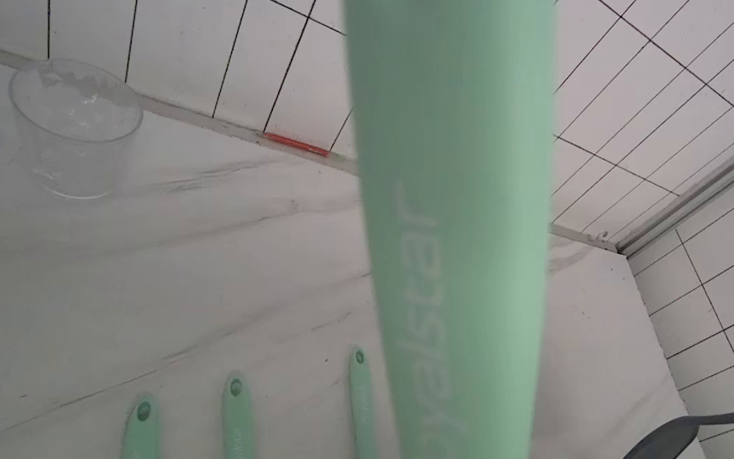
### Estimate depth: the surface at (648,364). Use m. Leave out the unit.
0.66

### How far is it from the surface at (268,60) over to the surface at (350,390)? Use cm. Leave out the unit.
32

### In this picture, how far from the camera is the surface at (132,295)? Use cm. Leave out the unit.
40

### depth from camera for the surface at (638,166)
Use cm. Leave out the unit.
68

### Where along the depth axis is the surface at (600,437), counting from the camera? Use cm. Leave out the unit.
54

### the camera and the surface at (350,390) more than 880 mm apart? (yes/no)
no

